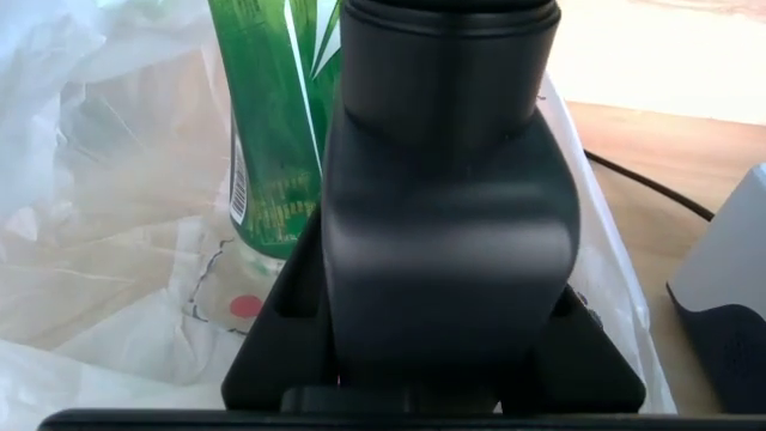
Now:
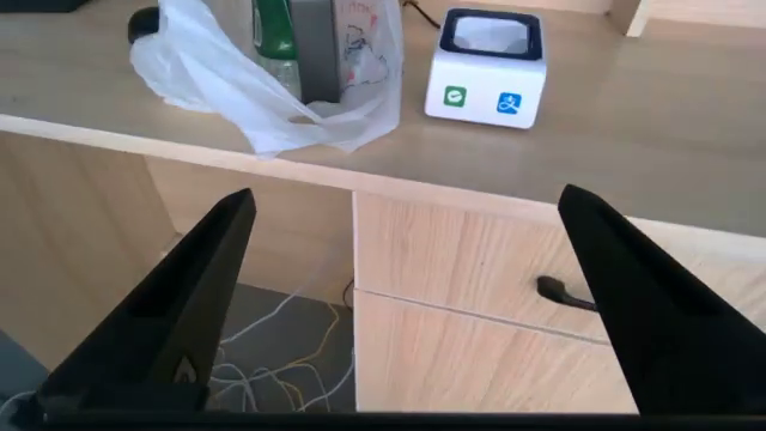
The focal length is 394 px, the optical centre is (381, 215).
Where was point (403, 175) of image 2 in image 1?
out of view
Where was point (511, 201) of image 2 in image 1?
out of view
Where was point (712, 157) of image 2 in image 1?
out of view
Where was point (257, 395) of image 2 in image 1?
out of view
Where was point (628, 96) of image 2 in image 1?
out of view
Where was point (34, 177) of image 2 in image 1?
out of view
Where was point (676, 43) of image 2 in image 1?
out of view
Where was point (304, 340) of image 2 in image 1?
out of view
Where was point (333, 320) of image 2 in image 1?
out of view
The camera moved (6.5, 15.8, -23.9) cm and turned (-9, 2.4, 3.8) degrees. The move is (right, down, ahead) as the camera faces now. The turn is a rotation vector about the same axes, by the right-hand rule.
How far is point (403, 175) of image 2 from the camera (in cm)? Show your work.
In image 1: out of view, so can't triangulate
Depth ≈ 30.1 cm
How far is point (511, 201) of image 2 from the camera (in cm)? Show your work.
In image 1: out of view, so can't triangulate
Depth ≈ 29.0 cm
